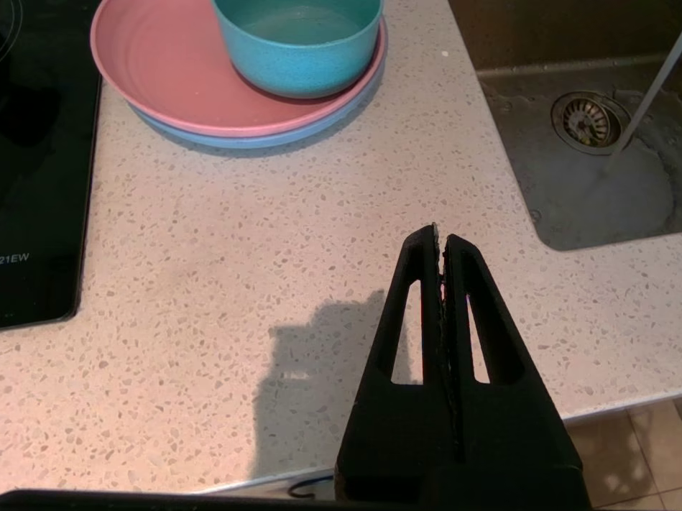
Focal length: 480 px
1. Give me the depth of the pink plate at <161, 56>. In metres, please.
0.343
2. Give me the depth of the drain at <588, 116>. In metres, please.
0.692
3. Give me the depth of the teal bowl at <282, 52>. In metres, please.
0.292
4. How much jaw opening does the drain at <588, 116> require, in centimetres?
10.4
